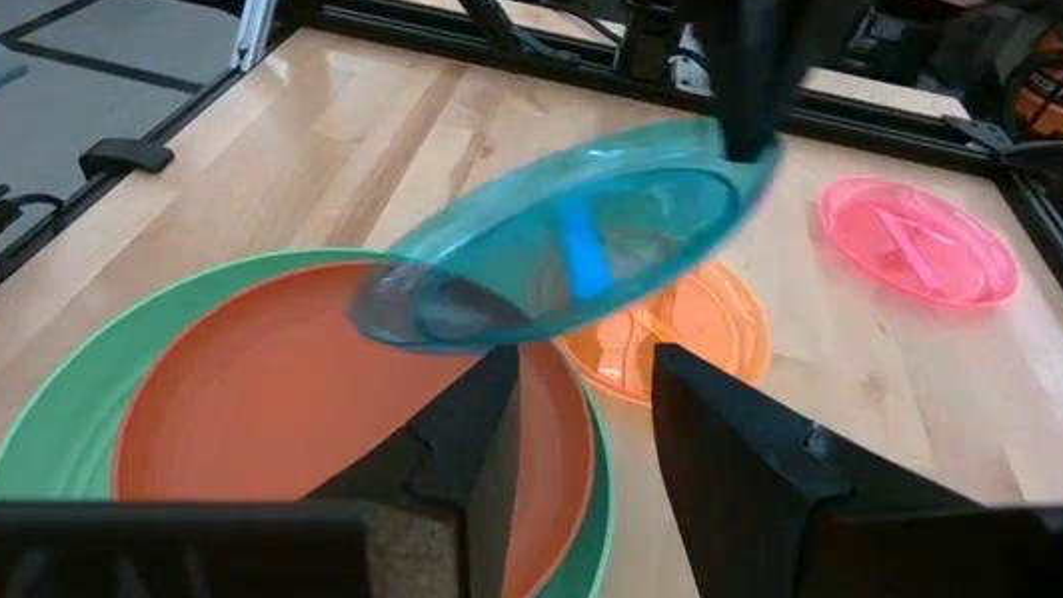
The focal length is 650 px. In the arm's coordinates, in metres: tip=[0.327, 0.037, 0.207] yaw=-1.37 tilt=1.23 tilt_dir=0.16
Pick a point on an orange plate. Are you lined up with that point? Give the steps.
Orange plate: at (274, 393)
Where the gripper would land if it went straight down: below the image
Gap right in the image ≈ -0.106 m
Gap up in the image ≈ 0.118 m
Image right, in the arm's axes = (cos(yaw), sin(yaw)) = (cos(-1.37), sin(-1.37)) = (0.199, -0.980)
Image up, in the arm's axes = (-sin(yaw), cos(yaw)) = (0.980, 0.199)
Move = gap right * image right + gap up * image up = -0.106 * (0.199, -0.980) + 0.118 * (0.980, 0.199) = (0.095, 0.127) m
Target = tip + move = (0.327, 0.037) + (0.095, 0.127) = (0.422, 0.164) m
Distance to move = sqrt(0.095^2 + 0.127^2) = 0.159 m
Lined up (within 0.02 m)? 0.159 >= 0.02, so no
